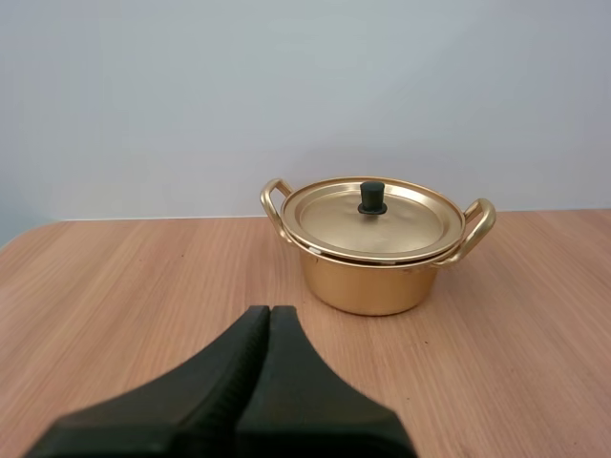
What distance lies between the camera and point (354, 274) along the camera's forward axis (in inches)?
11.80

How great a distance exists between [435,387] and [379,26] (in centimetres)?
35.5

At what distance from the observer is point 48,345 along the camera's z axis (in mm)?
305

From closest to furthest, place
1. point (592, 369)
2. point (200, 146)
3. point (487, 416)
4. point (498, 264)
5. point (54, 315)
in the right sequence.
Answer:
1. point (487, 416)
2. point (592, 369)
3. point (54, 315)
4. point (498, 264)
5. point (200, 146)

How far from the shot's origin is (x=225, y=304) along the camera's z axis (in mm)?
348

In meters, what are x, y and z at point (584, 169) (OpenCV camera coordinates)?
(0.359, -0.078, 0.484)

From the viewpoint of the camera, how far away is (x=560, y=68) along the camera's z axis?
422 mm

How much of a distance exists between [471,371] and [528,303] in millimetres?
112

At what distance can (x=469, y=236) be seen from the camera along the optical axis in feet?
1.029

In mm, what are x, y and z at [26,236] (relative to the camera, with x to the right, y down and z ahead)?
(-362, 10, 465)

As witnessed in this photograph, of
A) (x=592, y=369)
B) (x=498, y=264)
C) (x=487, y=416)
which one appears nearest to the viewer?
(x=487, y=416)

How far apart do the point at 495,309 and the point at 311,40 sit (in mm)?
329

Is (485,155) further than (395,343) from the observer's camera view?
Yes

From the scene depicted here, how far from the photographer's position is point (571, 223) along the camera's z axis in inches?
18.75

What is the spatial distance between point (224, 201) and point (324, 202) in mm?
169

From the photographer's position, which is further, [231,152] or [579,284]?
[231,152]

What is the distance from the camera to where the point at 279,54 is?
403mm

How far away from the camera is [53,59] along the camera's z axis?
0.393 m

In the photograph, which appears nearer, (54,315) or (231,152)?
(54,315)

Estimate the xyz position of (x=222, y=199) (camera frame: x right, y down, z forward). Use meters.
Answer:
(-0.117, -0.037, 0.486)

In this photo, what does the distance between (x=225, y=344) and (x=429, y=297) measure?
11.80 inches

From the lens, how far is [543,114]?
447mm

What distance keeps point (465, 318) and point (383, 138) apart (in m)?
0.233
